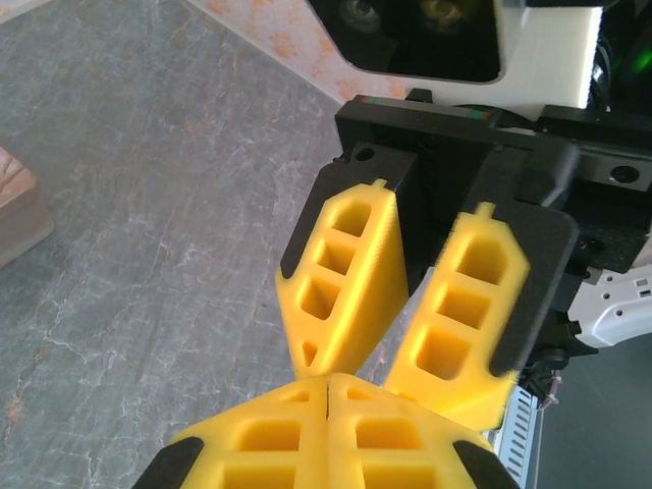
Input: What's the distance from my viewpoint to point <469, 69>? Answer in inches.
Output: 3.7 inches
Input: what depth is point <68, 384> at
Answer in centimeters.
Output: 36.0 centimeters
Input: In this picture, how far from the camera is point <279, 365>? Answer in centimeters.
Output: 43.2 centimeters
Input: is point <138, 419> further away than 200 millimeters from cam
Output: yes
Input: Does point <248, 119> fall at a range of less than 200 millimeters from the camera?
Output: no
